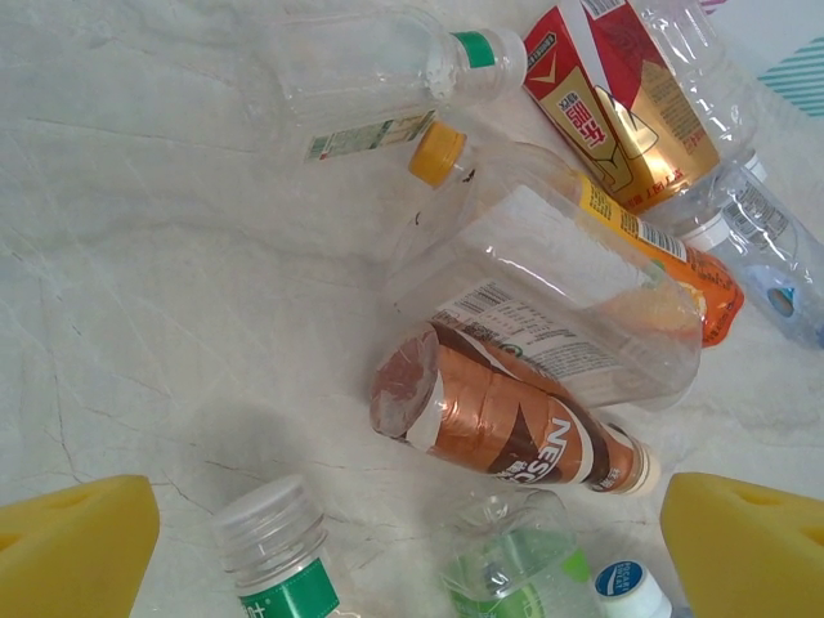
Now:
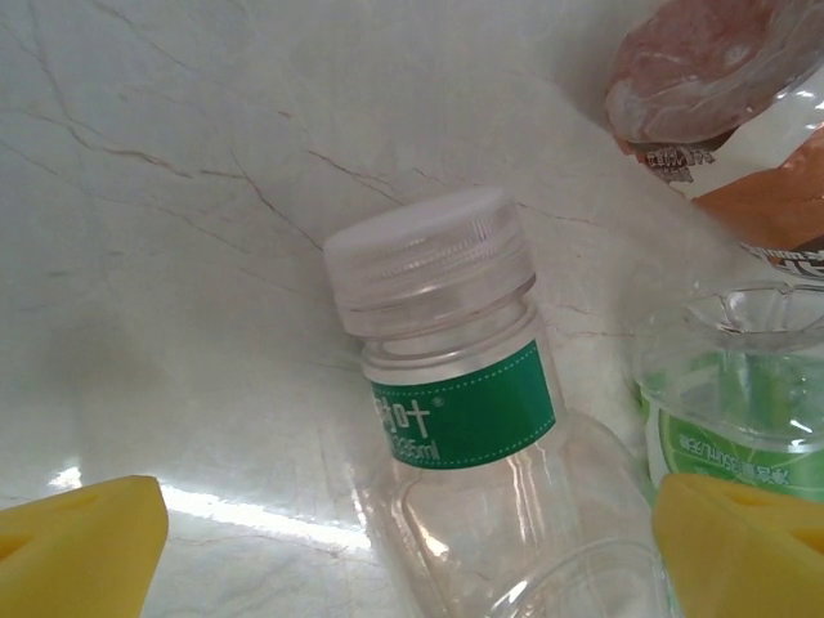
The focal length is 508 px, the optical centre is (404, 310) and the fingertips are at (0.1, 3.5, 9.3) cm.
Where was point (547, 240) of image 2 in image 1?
[361, 484]
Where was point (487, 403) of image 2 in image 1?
[293, 598]
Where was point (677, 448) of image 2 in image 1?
[458, 611]
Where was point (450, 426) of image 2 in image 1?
[275, 614]
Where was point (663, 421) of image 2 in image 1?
[449, 594]
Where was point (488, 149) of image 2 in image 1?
[314, 440]
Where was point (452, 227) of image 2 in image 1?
[267, 507]
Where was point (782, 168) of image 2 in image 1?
[438, 443]
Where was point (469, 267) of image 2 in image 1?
[278, 524]
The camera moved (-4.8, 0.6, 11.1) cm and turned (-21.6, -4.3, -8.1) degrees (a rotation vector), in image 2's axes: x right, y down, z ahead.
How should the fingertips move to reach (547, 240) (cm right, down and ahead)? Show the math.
In image 1: (361, 484)
Lens distortion: small
With the camera's turn undone = (361, 484) rotated by (21.6, 4.3, 8.1) degrees = (391, 282)
Disparity in x = 391 - 547 = -156 px
Pixels from centre = 391 - 404 = -13 px
Depth = (focal length * move right - pixels from centre * move ahead) / disparity = (508 * (-4.8) - (-13) * 11.1) / (-156) = (-2438.4 - (-144.3)) / (-156) = -2294.1 / (-156) = 14.7 cm
Right of the camera = (x - centre x) * depth / focal length = (547 - 404) * 14.7 / 508 = 4.1 cm
Down from the camera = (y - centre y) * depth / focal length = (240 - 310) * 14.7 / 508 = -2.0 cm
From the fingertips = (right, down, depth) - fingertips = (4.1, -2.0, 14.7) - (0.1, 3.5, 9.3) = (4.0, -5.5, 5.4) cm
Would closing now pinch that exact spot? no
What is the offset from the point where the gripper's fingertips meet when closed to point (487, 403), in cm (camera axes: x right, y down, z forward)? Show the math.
In image 1: (293, 598)
Lens distortion: small
With the camera's turn undone = (293, 598) rotated by (21.6, 4.3, 8.1) degrees = (321, 366)
Disparity in x = 321 - 487 = -166 px
Pixels from centre = 321 - 404 = -83 px
Depth = (focal length * move right - pixels from centre * move ahead) / disparity = (508 * (-4.8) - (-83) * 11.1) / (-166) = (-2438.4 - (-921.3)) / (-166) = -1517.1 / (-166) = 9.1 cm
Right of the camera = (x - centre x) * depth / focal length = (487 - 404) * 9.1 / 508 = 1.5 cm
Down from the camera = (y - centre y) * depth / focal length = (403 - 310) * 9.1 / 508 = 1.7 cm
From the fingertips = (right, down, depth) - fingertips = (1.5, 1.7, 9.1) - (0.1, 3.5, 9.3) = (1.4, -1.8, -0.2) cm
Would closing now pinch that exact spot? maybe
